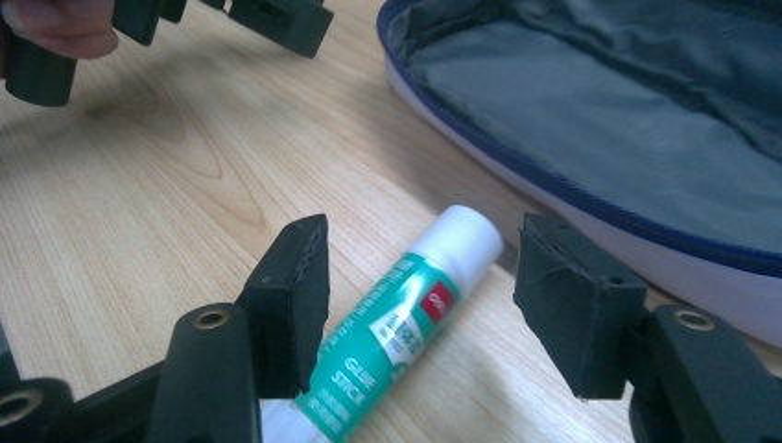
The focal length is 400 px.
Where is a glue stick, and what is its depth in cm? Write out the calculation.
Position in the image: (369, 349)
Opposite edges: (354, 310), (411, 363)
Size in the image = √((411 - 354)² + (363 - 310)²) = 78 px
Real size ≈ 2.3 cm
Depth = focal length · real size / size in the image = 400 · 2.3 / 78 = 11.8 cm
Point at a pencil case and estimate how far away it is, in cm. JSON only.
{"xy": [607, 96], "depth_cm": 19.3}
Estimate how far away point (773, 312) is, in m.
0.110
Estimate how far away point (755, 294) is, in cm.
10.7
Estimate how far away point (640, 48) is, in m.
0.202
